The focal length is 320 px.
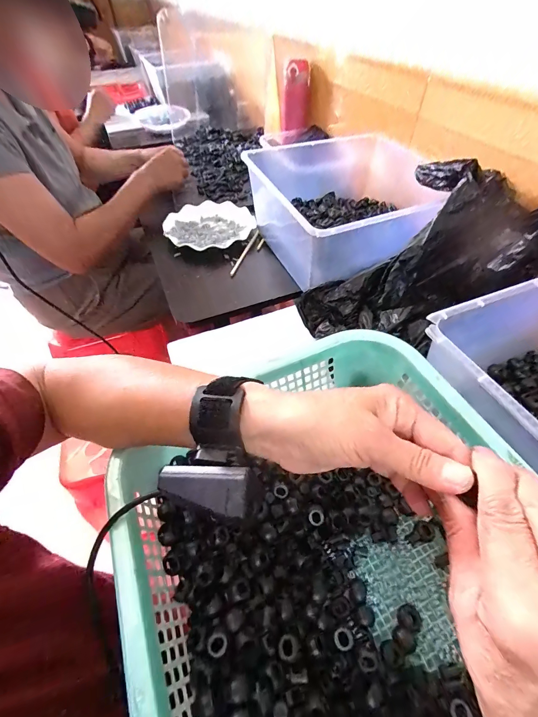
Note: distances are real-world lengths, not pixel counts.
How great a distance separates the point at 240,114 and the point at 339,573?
1318 mm

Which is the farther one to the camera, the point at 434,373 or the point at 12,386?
the point at 434,373

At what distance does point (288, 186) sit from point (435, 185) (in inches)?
12.20

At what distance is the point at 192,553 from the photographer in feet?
0.867

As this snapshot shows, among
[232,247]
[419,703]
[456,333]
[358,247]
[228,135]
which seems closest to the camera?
[419,703]

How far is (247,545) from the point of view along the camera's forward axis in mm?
273

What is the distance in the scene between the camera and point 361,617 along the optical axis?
0.255 metres

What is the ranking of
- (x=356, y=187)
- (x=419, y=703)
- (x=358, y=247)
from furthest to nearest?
(x=356, y=187) > (x=358, y=247) > (x=419, y=703)

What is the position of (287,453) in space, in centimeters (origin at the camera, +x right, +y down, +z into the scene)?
(1.2, 6.1, 20.6)

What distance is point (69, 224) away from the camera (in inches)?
24.38

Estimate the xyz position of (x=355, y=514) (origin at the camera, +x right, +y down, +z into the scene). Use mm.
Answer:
(79, 142, 292)

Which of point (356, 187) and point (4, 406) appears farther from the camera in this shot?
point (356, 187)

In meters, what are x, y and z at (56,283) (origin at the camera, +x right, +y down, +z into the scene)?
(-0.460, -0.162, 0.696)

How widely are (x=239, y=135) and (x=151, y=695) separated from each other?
3.896ft

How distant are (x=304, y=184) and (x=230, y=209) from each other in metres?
0.172

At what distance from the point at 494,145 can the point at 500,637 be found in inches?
23.54

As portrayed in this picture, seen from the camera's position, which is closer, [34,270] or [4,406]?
[4,406]

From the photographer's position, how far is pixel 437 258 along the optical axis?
0.448 meters

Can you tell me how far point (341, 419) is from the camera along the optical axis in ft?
0.619

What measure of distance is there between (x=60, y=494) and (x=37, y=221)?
52.5 cm

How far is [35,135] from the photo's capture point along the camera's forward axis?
62.8 cm

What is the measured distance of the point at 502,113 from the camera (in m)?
0.447

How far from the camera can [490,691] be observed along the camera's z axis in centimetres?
12.7
